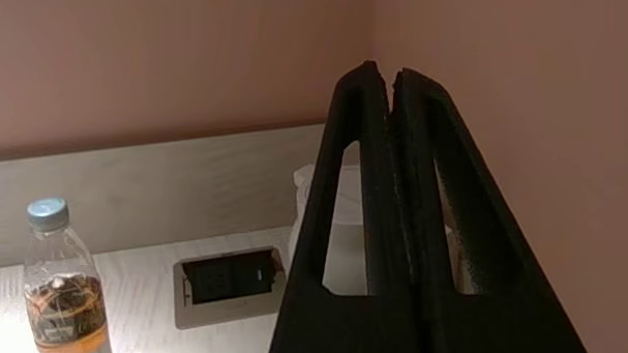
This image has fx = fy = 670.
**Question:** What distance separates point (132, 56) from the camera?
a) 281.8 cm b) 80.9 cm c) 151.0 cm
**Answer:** b) 80.9 cm

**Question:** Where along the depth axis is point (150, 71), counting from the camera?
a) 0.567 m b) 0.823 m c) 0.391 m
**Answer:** b) 0.823 m

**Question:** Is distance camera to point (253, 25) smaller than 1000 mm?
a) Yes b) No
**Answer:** a) Yes

